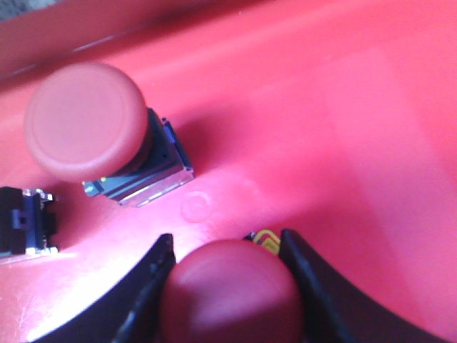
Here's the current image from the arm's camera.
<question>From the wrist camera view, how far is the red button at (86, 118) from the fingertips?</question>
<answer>6.5 centimetres</answer>
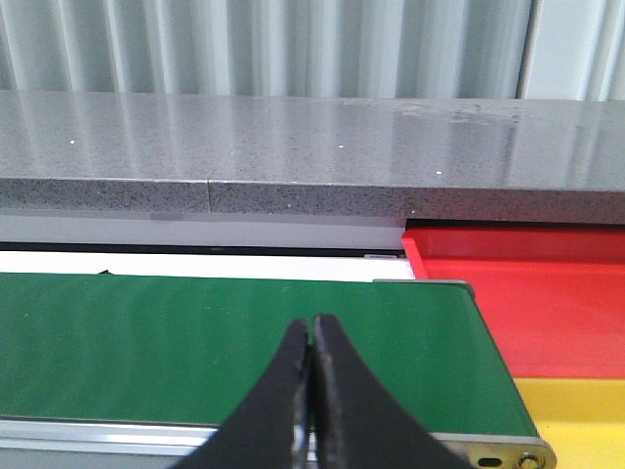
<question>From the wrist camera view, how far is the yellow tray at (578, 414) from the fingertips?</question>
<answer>30.2 centimetres</answer>
